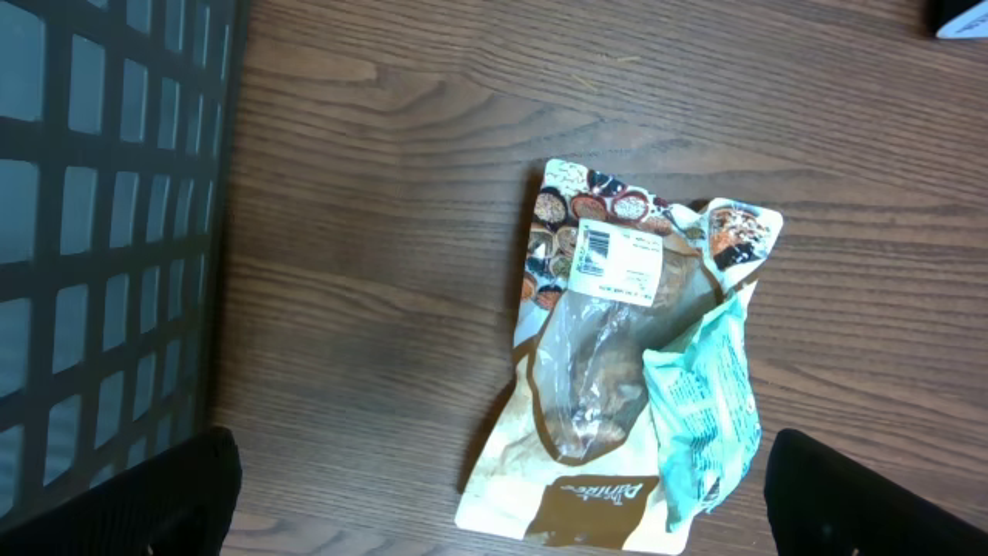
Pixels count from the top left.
### How wide is the white barcode label seen at (x=615, y=272), for grasping purposes?
1.9 inches

### If I drew a straight line from the packet seen at (x=622, y=445) to the white barcode label seen at (x=615, y=272), how long would it be?
4.1 inches

### Quick one: depth of the packet?
11.5 inches

